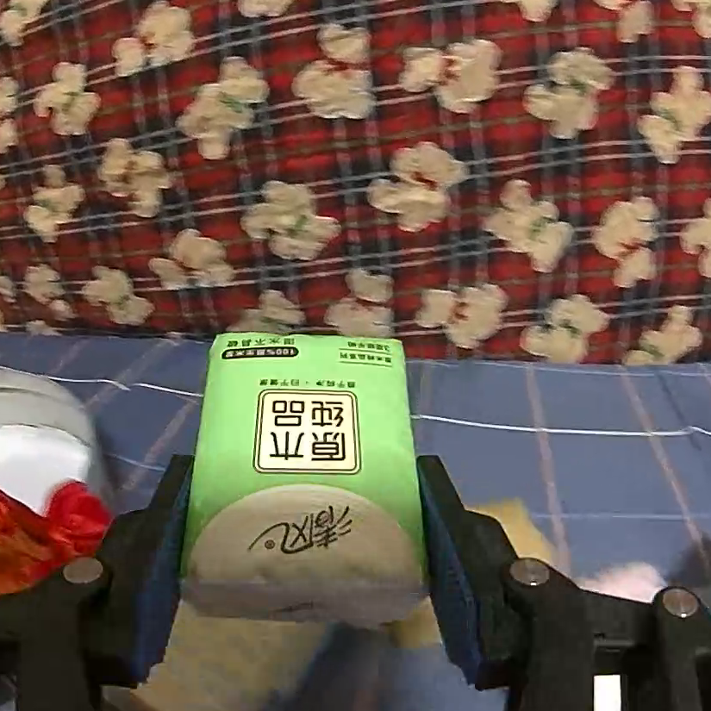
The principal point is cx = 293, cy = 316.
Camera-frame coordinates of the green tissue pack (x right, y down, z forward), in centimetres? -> (0.0, 3.6, 9.6)
